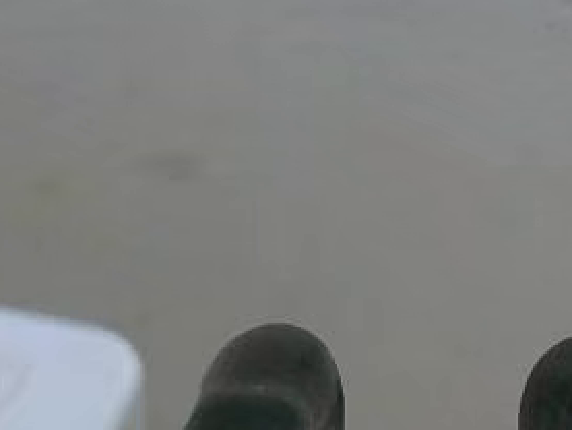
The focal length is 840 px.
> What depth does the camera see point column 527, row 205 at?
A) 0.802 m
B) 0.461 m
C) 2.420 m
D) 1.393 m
B) 0.461 m
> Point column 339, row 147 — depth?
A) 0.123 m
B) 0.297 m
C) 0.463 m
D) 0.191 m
C) 0.463 m
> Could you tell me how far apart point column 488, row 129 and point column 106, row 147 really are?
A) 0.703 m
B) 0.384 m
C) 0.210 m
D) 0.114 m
C) 0.210 m
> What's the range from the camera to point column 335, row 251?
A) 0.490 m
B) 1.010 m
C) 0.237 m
A) 0.490 m
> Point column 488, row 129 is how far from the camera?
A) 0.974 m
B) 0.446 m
B) 0.446 m
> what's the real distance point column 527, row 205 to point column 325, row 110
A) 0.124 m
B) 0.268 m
A) 0.124 m
